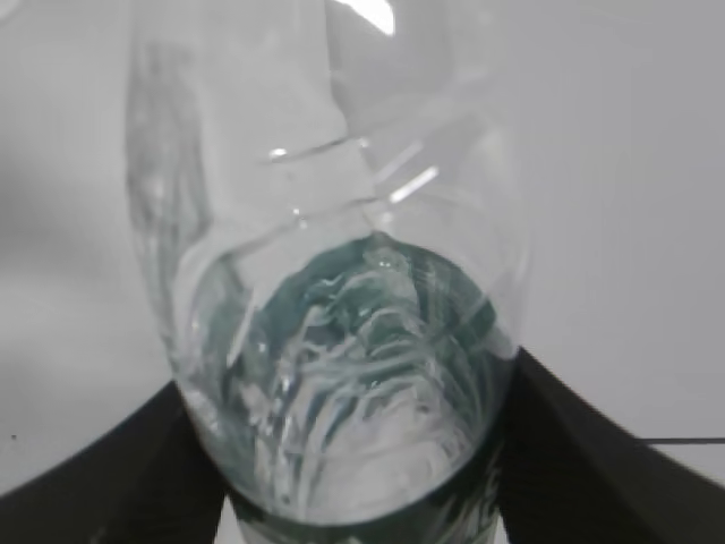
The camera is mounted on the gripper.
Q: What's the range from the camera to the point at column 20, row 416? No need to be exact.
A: 8 inches
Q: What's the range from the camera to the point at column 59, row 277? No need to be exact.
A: 8 inches
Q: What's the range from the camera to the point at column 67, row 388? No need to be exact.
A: 8 inches
